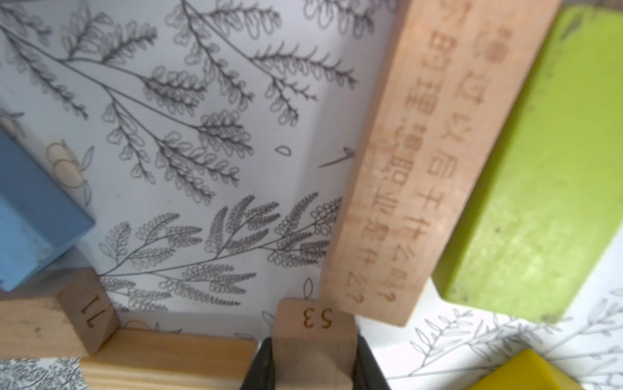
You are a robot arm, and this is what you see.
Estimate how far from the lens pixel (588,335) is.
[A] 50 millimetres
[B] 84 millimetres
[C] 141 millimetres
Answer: [B]
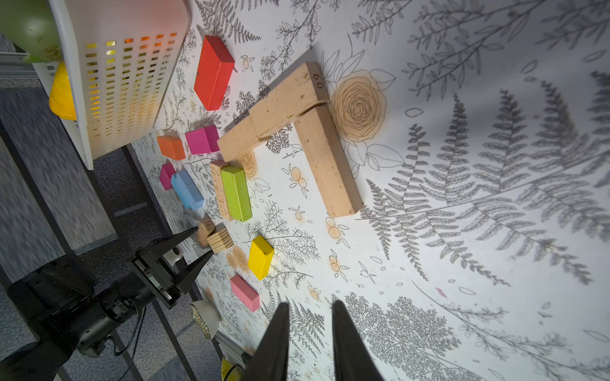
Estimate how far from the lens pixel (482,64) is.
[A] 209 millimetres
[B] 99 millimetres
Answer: [B]
